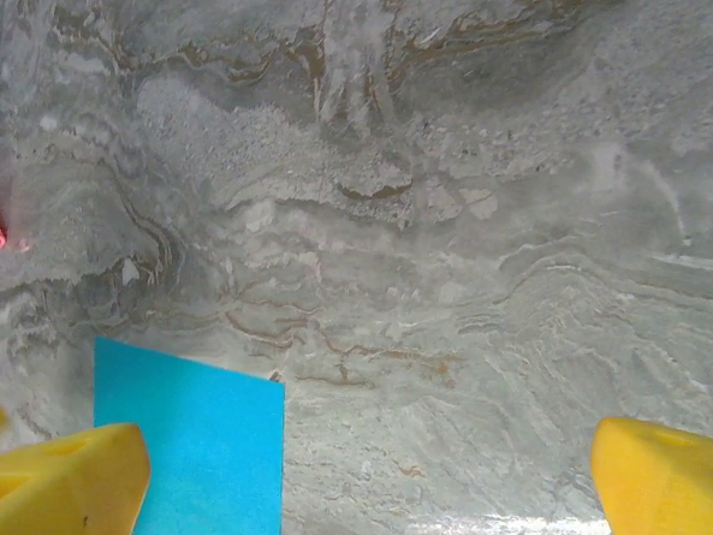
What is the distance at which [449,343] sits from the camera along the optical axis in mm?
195

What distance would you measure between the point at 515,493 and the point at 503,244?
0.317 feet

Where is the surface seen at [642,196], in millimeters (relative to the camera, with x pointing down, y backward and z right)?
(-24, -155, 96)

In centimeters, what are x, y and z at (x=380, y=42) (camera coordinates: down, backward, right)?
(-10.3, -21.4, 1.1)

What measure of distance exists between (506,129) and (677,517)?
0.14 meters

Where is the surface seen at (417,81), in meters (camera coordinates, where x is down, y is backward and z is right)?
(-0.081, -0.203, 0.027)

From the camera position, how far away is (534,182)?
17.5 cm

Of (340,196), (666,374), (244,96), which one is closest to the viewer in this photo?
(666,374)

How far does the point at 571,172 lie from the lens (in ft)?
0.55

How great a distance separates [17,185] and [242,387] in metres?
0.34

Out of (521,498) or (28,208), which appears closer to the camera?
(521,498)

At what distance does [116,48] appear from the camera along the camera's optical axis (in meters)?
0.34

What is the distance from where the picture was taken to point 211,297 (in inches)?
11.10

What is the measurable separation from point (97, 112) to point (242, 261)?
0.649 feet

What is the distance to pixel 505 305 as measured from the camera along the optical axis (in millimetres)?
182

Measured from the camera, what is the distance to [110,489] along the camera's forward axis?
83 mm

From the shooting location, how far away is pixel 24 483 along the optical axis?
7.1 centimetres

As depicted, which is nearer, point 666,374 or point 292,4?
point 666,374

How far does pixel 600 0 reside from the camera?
162 millimetres

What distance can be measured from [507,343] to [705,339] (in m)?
0.06

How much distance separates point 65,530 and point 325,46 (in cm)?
22.2

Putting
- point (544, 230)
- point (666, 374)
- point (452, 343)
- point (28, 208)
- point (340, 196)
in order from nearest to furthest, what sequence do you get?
point (666, 374) < point (544, 230) < point (452, 343) < point (340, 196) < point (28, 208)

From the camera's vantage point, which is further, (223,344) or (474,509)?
(223,344)
